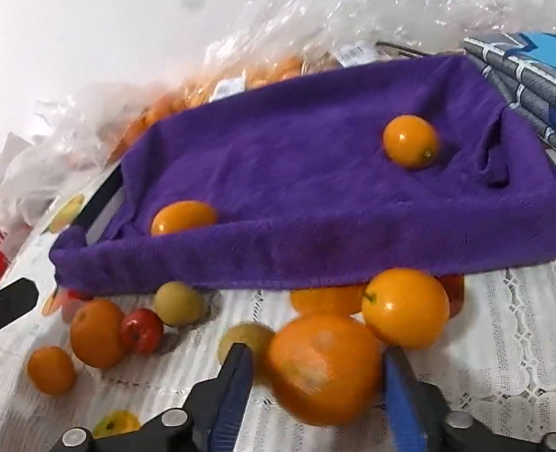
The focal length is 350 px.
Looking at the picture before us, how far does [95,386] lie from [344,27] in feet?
1.35

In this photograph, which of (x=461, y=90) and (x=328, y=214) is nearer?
(x=328, y=214)

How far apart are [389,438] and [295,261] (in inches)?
3.40

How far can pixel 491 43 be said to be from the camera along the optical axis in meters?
0.21

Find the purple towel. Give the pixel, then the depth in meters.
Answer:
[309,175], 0.230 meters

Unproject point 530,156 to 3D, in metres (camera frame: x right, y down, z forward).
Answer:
(0.120, -0.038, 0.132)

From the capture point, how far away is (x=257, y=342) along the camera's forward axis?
0.13 meters

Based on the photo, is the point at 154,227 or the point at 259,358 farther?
the point at 154,227

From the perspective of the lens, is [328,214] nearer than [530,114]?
Yes

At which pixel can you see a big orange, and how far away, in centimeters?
(324, 369), 10.0 centimeters

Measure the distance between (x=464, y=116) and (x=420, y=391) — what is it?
0.19 metres

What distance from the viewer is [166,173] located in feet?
1.08

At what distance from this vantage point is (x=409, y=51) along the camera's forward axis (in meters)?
0.30

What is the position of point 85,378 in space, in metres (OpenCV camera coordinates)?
(-0.124, 0.090, 0.176)

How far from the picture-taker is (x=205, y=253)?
0.17 meters

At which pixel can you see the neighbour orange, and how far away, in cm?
(404,307), 10.9 cm

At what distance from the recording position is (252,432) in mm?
121

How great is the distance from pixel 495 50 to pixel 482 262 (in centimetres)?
18.0

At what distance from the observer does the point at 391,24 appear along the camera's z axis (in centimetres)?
32.3

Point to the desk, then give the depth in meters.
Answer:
(532,360), 0.097 meters

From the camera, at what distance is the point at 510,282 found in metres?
0.13
